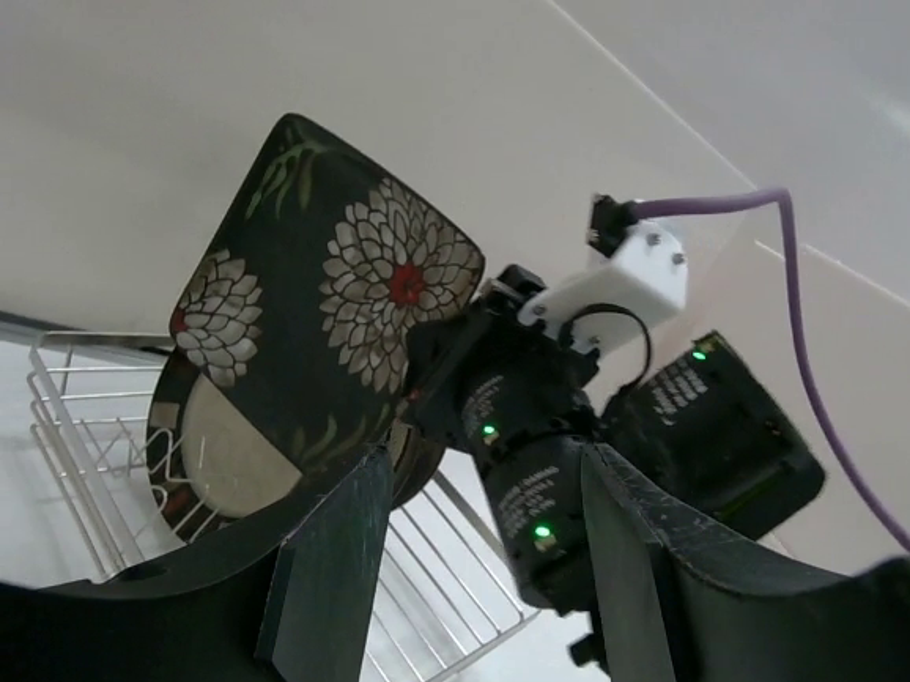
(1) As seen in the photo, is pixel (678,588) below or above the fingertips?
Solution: Below
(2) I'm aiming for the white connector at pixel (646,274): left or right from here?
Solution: Right
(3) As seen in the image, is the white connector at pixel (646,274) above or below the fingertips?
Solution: Above
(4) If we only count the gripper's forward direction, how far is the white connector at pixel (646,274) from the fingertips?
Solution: 0.121 m
